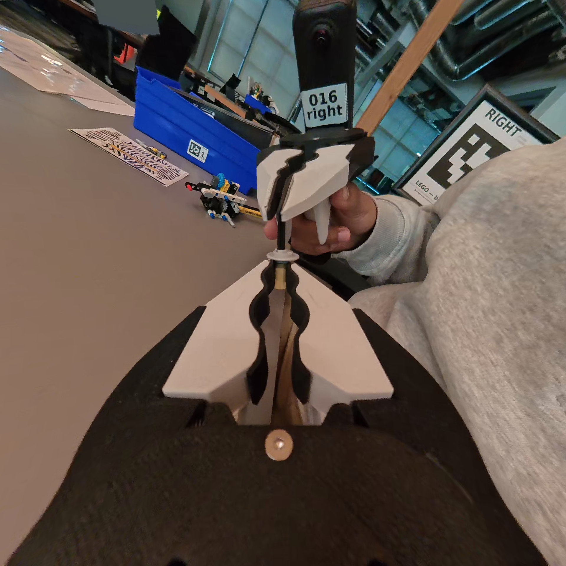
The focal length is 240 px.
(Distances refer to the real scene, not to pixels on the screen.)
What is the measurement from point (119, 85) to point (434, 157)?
8.285 ft

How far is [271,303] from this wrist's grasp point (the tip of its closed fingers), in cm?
15.9

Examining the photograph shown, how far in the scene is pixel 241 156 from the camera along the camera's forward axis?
0.515m

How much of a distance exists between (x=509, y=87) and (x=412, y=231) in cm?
412.0

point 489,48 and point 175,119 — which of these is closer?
point 175,119

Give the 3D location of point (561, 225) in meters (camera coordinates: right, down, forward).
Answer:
(0.183, -0.038, 0.156)

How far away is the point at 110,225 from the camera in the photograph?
0.250 m

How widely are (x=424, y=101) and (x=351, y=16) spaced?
6409 millimetres

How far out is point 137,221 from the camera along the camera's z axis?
0.912 ft

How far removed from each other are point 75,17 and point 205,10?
444.4 cm

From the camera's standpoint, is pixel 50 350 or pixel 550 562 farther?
pixel 50 350

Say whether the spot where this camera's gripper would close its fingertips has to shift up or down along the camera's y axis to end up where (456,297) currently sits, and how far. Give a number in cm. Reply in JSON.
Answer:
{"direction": "down", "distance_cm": 2.6}

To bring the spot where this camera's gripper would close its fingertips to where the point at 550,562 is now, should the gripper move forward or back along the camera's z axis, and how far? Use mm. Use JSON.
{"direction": "back", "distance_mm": 52}

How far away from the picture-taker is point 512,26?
239.7 cm

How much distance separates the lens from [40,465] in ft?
0.363

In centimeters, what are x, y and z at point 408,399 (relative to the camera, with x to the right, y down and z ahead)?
(3.3, 3.1, 6.3)

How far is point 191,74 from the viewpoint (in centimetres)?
334.5

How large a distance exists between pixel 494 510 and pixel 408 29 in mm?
4750

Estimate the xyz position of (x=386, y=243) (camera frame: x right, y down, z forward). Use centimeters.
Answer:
(12.2, -4.6, 27.8)

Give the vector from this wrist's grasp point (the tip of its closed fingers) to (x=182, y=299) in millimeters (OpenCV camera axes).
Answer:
(-98, 30, 78)

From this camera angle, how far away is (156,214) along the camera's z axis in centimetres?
31.0

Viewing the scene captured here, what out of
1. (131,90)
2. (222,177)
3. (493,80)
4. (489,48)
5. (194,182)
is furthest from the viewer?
(493,80)

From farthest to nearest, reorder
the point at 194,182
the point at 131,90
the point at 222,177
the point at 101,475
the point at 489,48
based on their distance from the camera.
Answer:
the point at 489,48
the point at 131,90
the point at 194,182
the point at 222,177
the point at 101,475

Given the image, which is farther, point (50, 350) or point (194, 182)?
point (194, 182)

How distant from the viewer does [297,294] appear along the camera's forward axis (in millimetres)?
103

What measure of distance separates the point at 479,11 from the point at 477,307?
358.6cm

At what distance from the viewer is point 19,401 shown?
0.400ft
